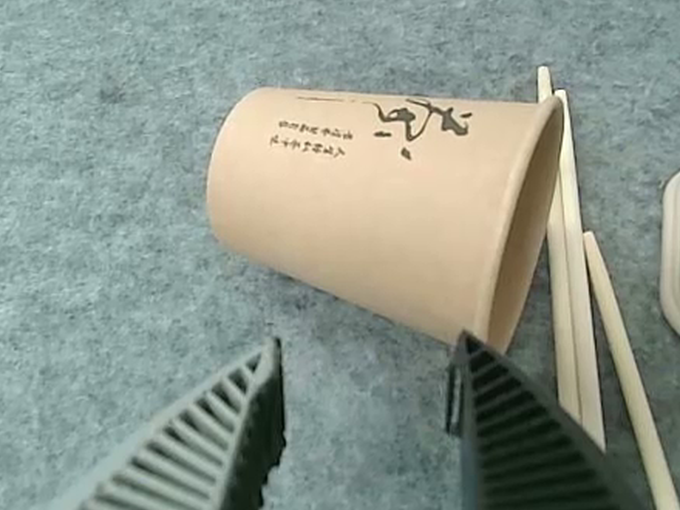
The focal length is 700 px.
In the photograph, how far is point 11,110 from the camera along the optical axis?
268mm

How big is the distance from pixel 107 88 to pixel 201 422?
206 mm

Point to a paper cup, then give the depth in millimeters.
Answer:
(376, 217), 158 millimeters

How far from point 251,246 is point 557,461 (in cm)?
11.1

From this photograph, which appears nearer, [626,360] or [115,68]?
[626,360]

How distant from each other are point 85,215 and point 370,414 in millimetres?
123

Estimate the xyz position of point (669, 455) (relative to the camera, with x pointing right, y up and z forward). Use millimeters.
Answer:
(90, -55, 193)

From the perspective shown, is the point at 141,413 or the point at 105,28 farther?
the point at 105,28

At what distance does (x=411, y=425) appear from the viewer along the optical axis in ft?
0.654

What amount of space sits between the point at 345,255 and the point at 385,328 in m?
0.053

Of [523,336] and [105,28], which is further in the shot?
[105,28]

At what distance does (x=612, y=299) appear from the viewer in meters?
0.211

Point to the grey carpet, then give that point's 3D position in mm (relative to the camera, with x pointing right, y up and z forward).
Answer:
[53,53], at (-117, 82, 286)

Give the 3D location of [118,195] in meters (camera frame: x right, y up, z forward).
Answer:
(-0.079, 0.021, 0.250)

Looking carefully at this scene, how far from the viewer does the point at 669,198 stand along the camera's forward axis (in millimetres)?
224

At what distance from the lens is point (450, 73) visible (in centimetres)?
26.6

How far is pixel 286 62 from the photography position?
0.274 meters

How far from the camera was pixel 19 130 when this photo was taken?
263mm

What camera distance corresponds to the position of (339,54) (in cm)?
27.4
